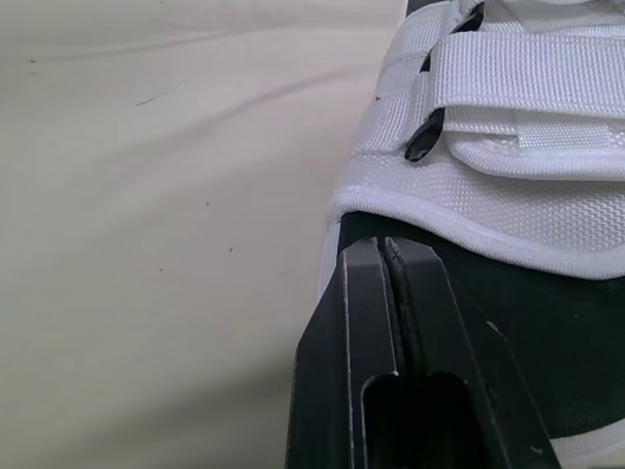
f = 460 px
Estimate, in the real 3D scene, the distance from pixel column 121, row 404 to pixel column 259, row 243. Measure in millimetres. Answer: 53 mm
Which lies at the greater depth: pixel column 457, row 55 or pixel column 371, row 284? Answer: pixel column 457, row 55
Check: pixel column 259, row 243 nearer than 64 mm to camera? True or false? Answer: false
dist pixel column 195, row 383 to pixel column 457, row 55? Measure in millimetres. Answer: 92 mm
